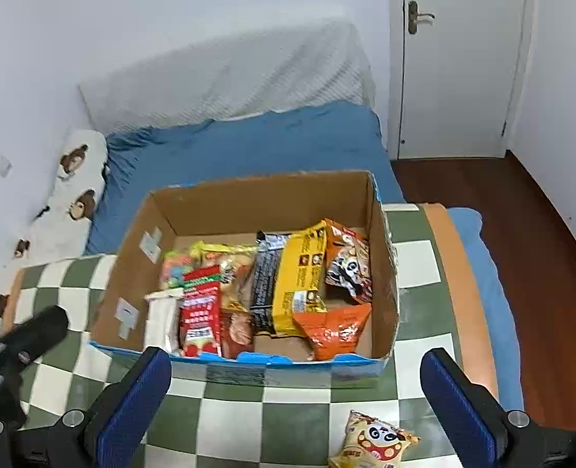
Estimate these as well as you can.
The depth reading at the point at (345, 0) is 1.2 m.
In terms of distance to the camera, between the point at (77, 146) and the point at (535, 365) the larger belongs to the point at (77, 146).
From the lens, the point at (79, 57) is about 1.3 m away.
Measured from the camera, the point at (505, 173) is 1.7 m away.
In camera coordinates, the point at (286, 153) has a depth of 1.2 m.
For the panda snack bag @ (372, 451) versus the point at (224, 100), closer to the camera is the panda snack bag @ (372, 451).
